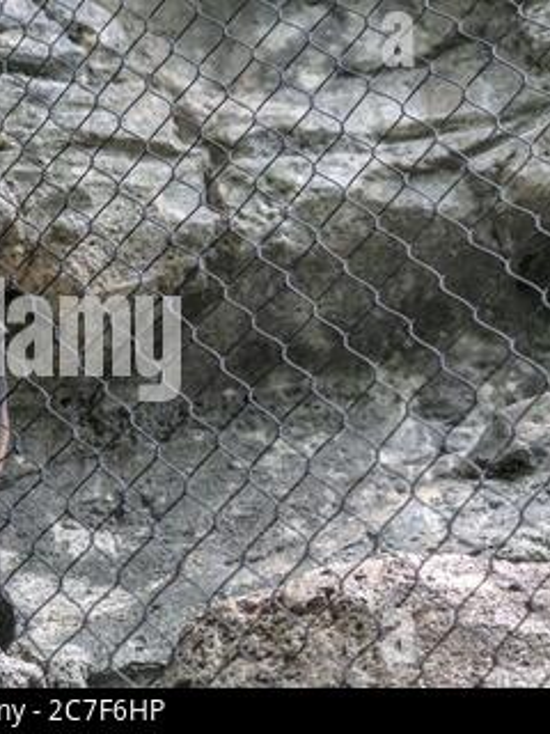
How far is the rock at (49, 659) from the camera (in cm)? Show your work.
Endpoints: (10, 652), (92, 663)
Actual size: about 13.0 cm
Apparent size = sqrt((92 - 10)^2 + (663 - 652)^2) = 83 px
Focal length: about 1850 px
Distance from the camera = focal length * actual size / apparent size = 1850 * 13.0 / 83 = 289.8 cm
